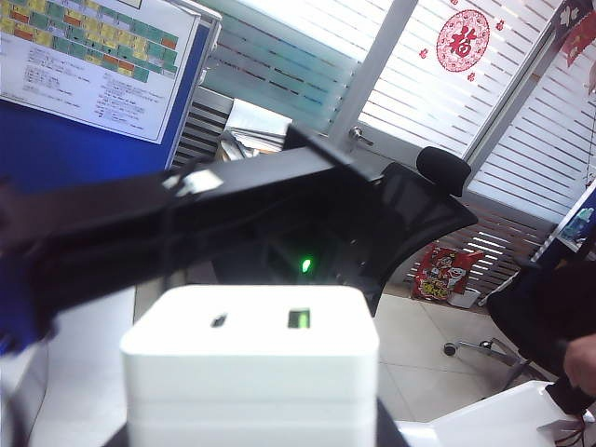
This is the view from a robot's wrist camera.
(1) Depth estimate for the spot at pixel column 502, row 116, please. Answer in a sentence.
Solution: It's 2.21 m away.
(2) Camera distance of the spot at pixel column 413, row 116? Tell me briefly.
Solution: Approximately 2.10 m.
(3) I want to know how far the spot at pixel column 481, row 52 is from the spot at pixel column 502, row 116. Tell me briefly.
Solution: 0.37 m or so.
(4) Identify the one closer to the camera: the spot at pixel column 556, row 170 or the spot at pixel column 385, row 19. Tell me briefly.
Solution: Going with the spot at pixel column 385, row 19.
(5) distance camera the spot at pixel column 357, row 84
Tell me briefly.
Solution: Roughly 1.93 m.
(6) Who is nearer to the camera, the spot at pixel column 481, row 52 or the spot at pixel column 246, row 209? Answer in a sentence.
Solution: The spot at pixel column 246, row 209 is the nearer one.
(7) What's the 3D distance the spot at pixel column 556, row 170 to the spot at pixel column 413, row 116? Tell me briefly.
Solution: Best guess: 1.06 m.
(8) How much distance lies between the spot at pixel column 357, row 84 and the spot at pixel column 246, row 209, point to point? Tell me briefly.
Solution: approx 1.81 m
